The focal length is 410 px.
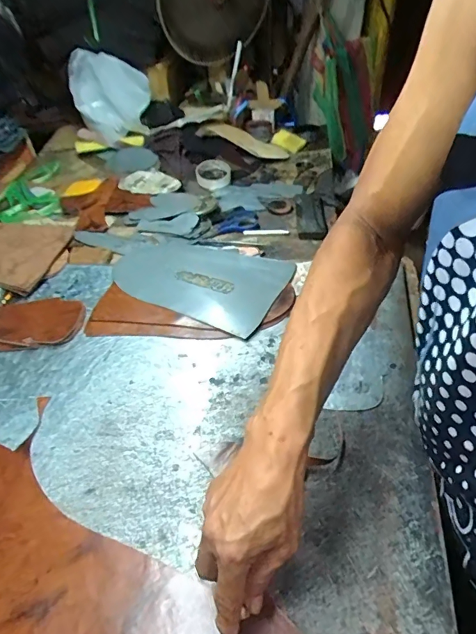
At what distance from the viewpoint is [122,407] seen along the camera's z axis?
0.524 metres

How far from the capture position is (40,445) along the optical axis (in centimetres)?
49.3

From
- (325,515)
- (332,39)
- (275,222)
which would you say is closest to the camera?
(325,515)

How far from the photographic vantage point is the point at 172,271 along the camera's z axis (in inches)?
27.36

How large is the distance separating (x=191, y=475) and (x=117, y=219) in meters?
0.630

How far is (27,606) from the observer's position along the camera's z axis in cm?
37.5

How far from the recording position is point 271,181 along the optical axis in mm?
1004

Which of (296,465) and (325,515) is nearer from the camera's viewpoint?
(296,465)

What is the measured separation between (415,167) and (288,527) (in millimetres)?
291

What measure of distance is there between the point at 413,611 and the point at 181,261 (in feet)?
1.860

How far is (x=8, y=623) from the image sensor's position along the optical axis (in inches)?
14.44

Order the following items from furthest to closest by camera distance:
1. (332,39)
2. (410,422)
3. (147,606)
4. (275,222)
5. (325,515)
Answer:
1. (332,39)
2. (275,222)
3. (410,422)
4. (325,515)
5. (147,606)

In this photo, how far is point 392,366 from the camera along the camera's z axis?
509 millimetres

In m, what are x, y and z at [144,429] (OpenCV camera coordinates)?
(-0.112, 0.134, 0.495)

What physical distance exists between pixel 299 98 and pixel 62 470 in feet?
3.799

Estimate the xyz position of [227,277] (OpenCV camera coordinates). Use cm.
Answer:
(-1.7, -6.5, 66.9)

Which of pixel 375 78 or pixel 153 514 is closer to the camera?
pixel 153 514

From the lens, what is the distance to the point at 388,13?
112.8cm

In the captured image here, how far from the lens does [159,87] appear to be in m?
1.217

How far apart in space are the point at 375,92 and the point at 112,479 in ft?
4.145

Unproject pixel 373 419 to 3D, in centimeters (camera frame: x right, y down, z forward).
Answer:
(15.2, 11.6, 46.6)

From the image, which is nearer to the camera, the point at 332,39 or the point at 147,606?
the point at 147,606

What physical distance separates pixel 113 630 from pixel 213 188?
85.3 cm
